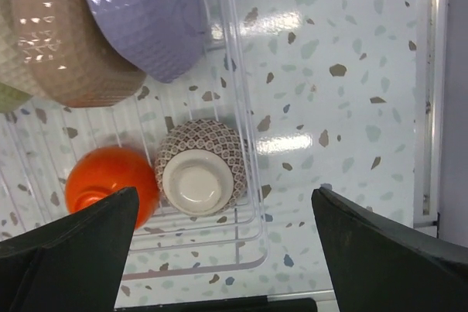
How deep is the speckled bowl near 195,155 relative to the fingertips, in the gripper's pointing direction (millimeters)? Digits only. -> 113
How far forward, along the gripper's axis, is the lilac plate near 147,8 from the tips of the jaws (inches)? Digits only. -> 5.3
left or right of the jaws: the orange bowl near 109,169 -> left
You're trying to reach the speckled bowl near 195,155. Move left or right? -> left
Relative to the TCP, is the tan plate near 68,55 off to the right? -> No
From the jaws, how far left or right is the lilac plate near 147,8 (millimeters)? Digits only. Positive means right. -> -54
